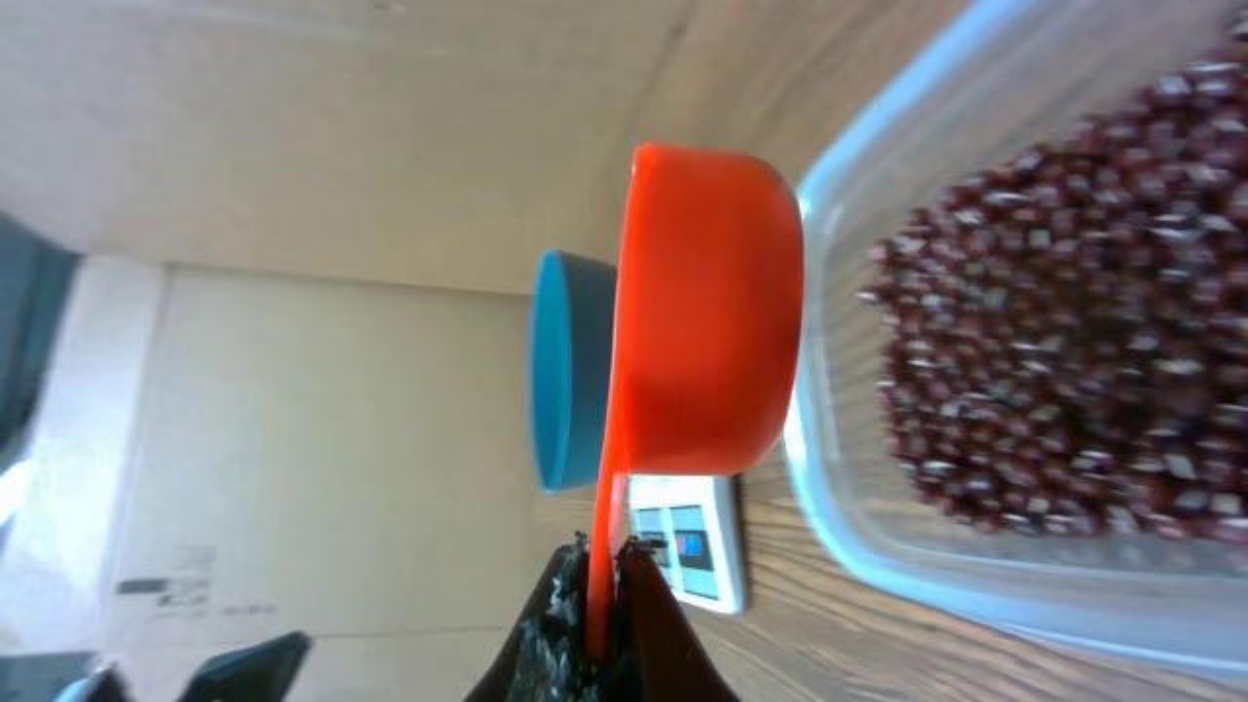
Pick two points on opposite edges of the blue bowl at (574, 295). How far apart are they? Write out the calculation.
True size ≈ 14.4 cm
Edge pixels: (563, 489), (576, 255)
Apparent size = √((576 - 563)² + (489 - 255)²) = 234 px
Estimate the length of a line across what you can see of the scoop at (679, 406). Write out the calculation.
True size ≈ 2.7 cm
Edge pixels: (609, 399), (784, 417)
Apparent size = √((784 - 609)² + (417 - 399)²) = 176 px
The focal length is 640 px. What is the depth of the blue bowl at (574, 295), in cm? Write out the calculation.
Distance = focal length × true size / apparent size = 640 × 14.4 / 234 = 39.4 cm
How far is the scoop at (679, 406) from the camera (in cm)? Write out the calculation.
Distance = focal length × true size / apparent size = 640 × 2.7 / 176 = 9.8 cm
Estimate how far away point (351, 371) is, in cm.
116.4
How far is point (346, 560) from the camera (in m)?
1.13
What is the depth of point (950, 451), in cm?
16.5
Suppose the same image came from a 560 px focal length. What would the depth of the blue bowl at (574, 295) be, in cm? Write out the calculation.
Distance = focal length × true size / apparent size = 560 × 14.4 / 234 = 34.5 cm
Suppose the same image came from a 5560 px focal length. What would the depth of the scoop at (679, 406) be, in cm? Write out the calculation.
Distance = focal length × true size / apparent size = 5560 × 2.7 / 176 = 85.3 cm
